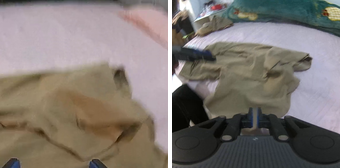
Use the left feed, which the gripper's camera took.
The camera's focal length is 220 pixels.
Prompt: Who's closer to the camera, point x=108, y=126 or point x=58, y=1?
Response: point x=108, y=126

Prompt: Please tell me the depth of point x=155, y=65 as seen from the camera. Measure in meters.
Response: 0.579 m

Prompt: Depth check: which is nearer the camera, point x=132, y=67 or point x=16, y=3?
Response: point x=132, y=67

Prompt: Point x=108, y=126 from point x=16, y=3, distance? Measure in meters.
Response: 0.731 m

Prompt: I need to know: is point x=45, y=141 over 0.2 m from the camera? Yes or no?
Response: yes

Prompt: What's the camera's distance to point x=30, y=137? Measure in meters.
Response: 0.266 m

